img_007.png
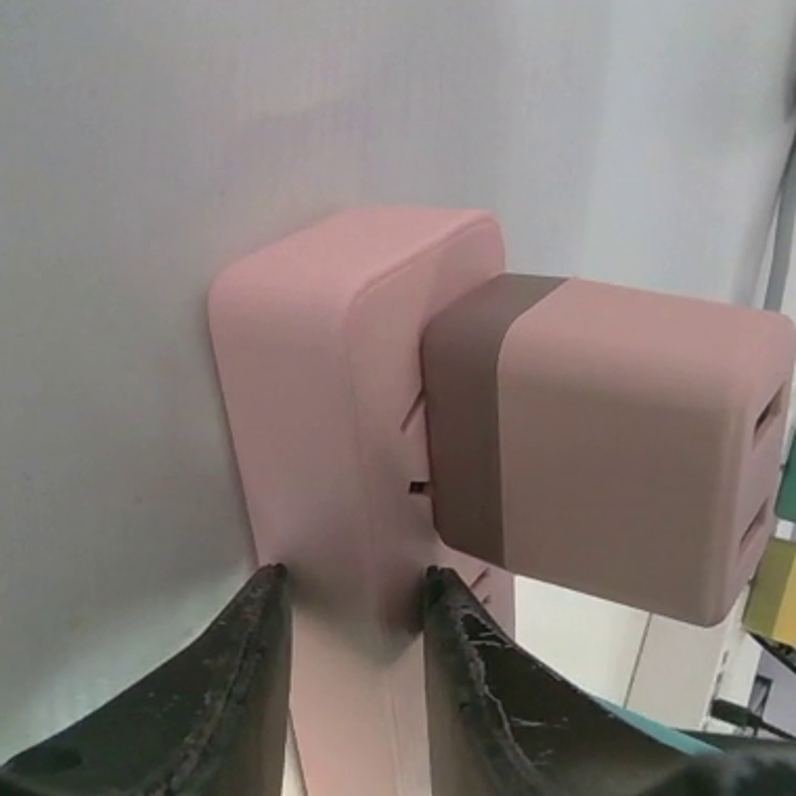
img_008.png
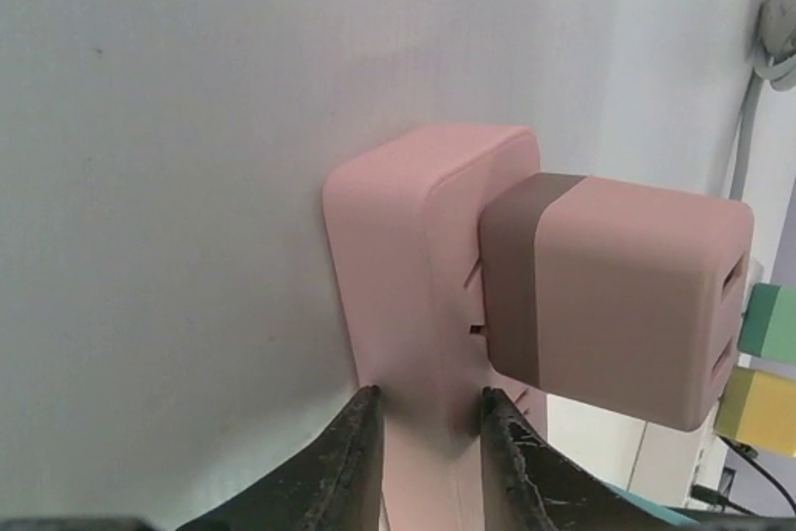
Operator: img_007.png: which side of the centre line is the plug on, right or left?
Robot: right
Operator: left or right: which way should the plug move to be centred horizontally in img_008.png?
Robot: left
